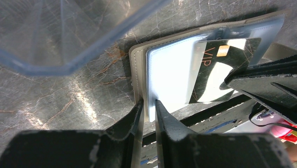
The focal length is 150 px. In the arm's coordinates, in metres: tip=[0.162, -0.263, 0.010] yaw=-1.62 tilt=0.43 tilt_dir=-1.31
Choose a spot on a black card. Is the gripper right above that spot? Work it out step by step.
Black card: pixel (224, 66)
Going straight down, the gripper lands at: (146, 99)
Offset right in the image ≈ 0.073 m
Offset up in the image ≈ 0.030 m
Image right, in the arm's axes = (cos(yaw), sin(yaw)) = (cos(-1.62), sin(-1.62)) = (-0.049, -0.999)
Image up, in the arm's axes = (-sin(yaw), cos(yaw)) = (0.999, -0.049)
Move = offset right · image right + offset up · image up = 0.073 · (-0.049, -0.999) + 0.030 · (0.999, -0.049) = (0.026, -0.074) m
Goal = tip + move = (0.162, -0.263) + (0.026, -0.074) = (0.188, -0.337) m
Distance to move = √(0.026² + (-0.074)²) = 0.078 m
Lined up (within 0.02 m)? 0.078 ≥ 0.02, so no
